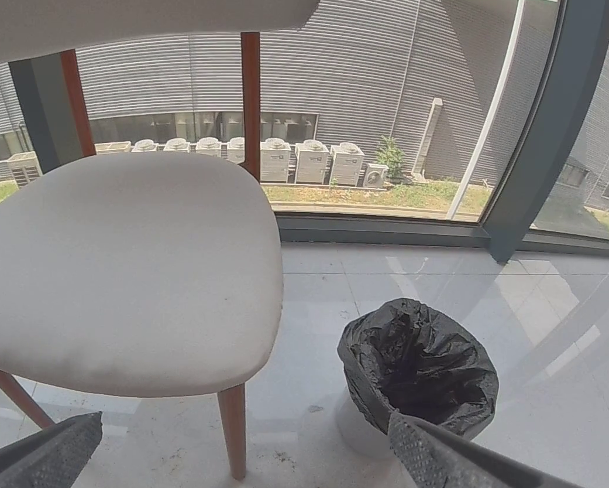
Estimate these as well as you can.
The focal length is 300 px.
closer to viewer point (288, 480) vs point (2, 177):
point (288, 480)
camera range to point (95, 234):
25.7 cm
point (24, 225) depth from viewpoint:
25.0 cm
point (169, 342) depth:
18.5 cm
